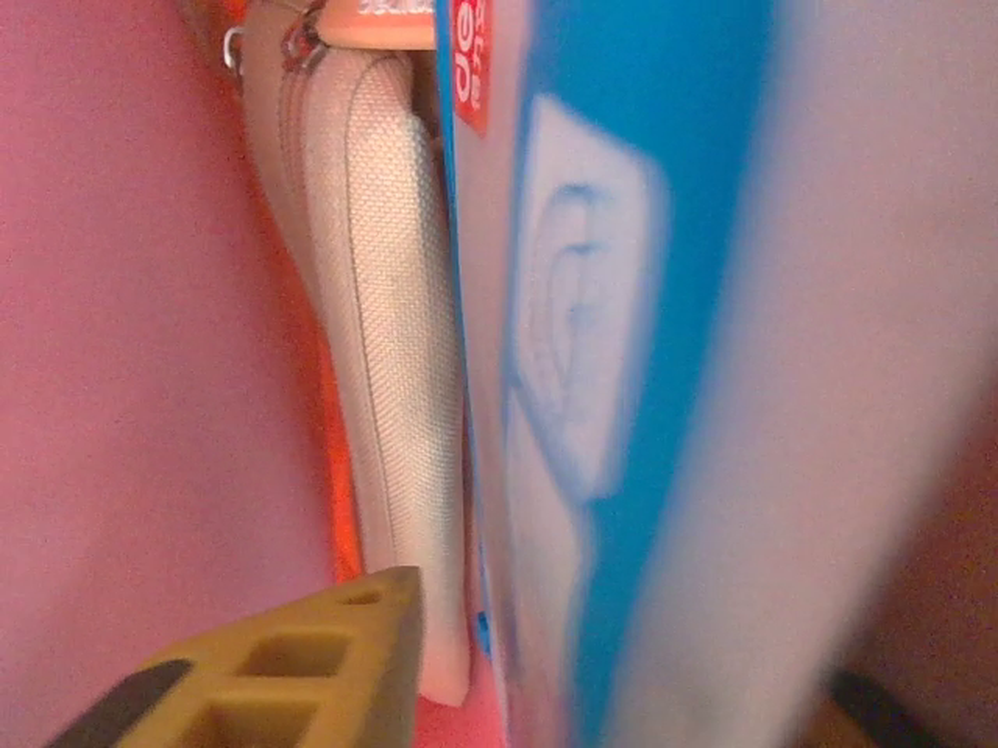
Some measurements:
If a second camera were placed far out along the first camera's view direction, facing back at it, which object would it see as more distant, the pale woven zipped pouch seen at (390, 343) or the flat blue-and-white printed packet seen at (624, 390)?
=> the flat blue-and-white printed packet
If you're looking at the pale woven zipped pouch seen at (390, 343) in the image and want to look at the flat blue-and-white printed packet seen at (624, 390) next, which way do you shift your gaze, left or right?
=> right
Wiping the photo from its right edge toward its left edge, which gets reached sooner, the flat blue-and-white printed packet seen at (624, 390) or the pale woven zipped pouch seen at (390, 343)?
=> the flat blue-and-white printed packet
